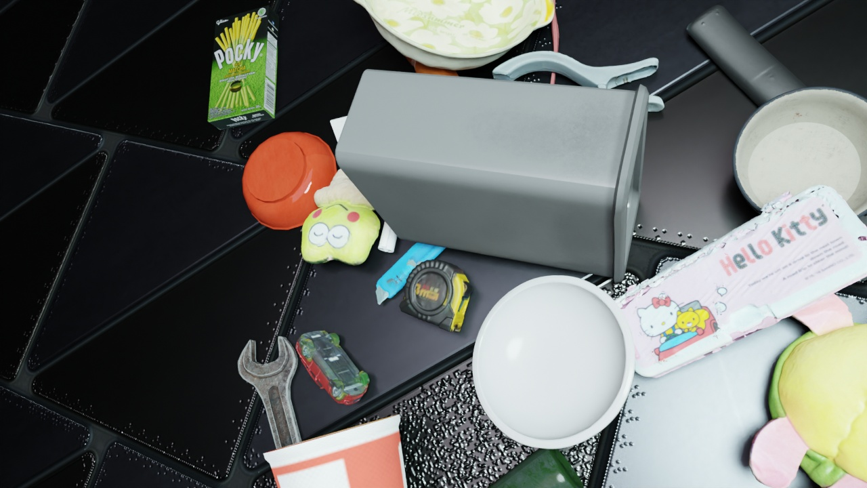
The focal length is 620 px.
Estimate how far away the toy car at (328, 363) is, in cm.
62.9
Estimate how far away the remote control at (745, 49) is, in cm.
57.9
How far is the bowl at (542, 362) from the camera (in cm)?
55.0
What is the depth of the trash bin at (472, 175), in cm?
53.2
